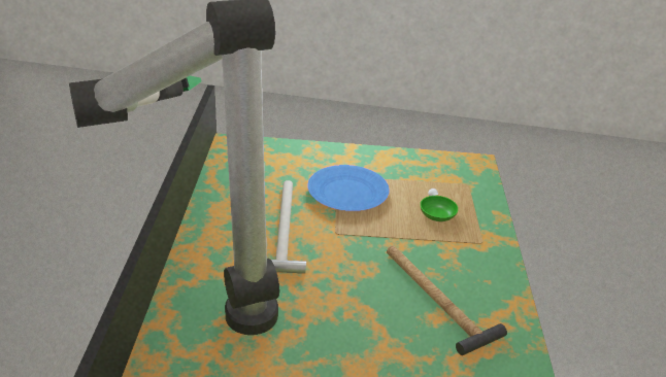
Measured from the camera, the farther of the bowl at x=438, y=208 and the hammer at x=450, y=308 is the bowl.
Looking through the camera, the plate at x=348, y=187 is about 1.76 m away.
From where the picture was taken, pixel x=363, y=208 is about 1.66 m away.
